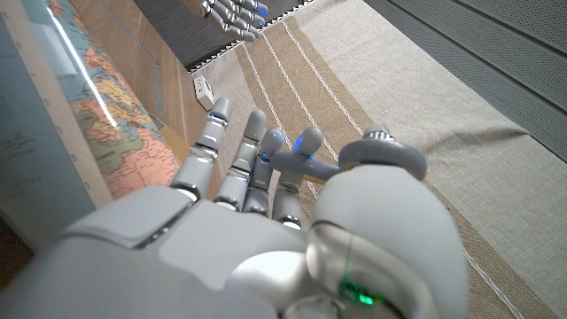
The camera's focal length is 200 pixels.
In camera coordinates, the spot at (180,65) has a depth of 0.836 m.
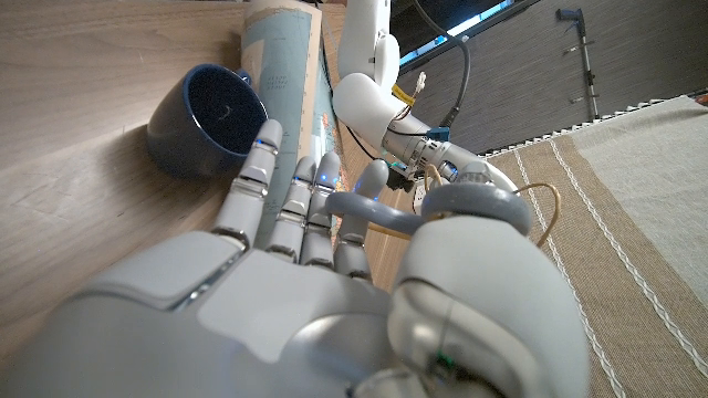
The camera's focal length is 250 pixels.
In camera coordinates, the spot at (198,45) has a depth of 0.326 m.
